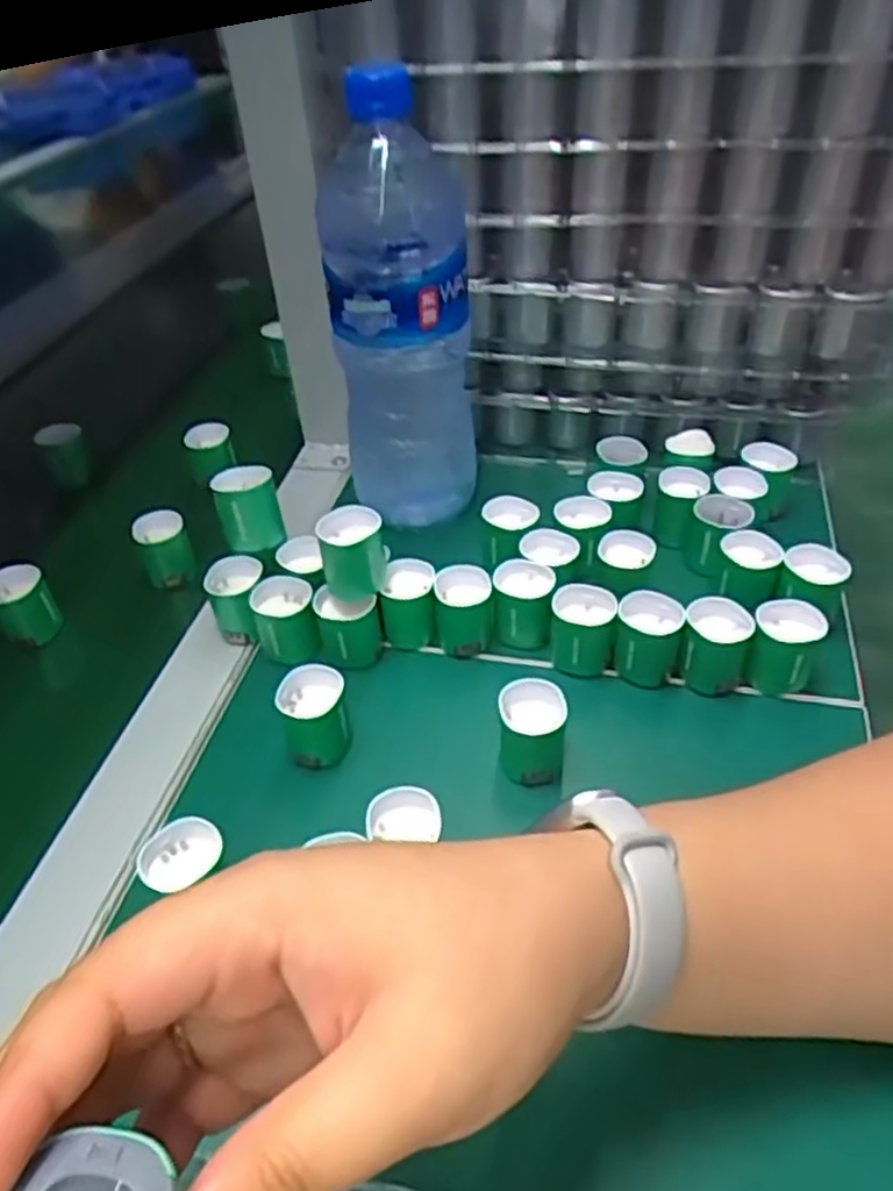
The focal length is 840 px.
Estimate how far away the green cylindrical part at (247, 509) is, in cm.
42.9
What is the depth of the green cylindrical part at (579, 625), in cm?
40.7
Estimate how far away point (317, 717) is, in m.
0.36
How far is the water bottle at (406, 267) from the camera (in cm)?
44.6
